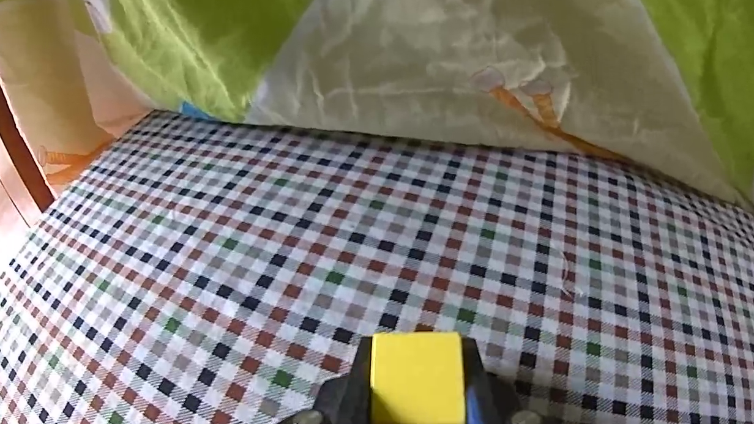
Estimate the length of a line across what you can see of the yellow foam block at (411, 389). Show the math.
Actual span ≈ 2.4 cm
Edge pixels: (371, 390), (464, 388)
Apparent span = √((464 − 371)² + (390 − 388)²) = 93 px
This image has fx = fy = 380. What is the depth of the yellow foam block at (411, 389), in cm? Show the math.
Distance from the camera = focal length × actual span ÷ apparent span = 380 × 2.4 ÷ 93 = 9.8 cm
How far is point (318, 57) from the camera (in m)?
0.173
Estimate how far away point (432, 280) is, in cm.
15.7
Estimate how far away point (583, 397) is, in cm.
12.6
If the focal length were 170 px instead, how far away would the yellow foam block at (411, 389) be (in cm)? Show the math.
Distance from the camera = focal length × actual span ÷ apparent span = 170 × 2.4 ÷ 93 = 4.4 cm
